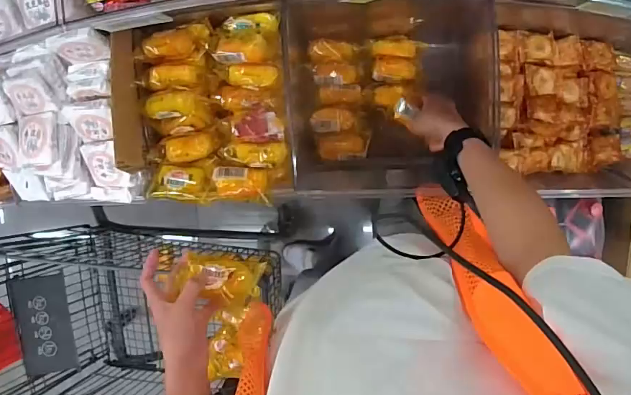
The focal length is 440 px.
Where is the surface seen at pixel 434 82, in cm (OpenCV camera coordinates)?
(26.7, -25.8, 94.4)

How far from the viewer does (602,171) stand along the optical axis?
731mm

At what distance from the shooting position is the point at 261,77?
620 mm

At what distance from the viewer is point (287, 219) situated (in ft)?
4.401

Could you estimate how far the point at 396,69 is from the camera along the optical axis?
75.1cm

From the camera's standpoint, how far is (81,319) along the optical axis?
1.002m

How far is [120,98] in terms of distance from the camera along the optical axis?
0.572m

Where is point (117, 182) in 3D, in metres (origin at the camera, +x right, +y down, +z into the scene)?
(-0.313, -0.026, 0.651)

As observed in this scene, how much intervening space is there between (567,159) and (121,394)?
3.603ft

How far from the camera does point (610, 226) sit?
881mm

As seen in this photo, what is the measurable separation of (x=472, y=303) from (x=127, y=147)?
0.501m

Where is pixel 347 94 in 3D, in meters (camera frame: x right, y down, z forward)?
(0.057, -0.182, 0.768)

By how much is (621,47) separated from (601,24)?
0.249 ft

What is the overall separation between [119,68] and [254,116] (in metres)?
0.210

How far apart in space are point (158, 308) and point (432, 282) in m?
0.308

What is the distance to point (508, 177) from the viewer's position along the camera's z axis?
0.471 m

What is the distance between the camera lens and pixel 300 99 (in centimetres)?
76.3
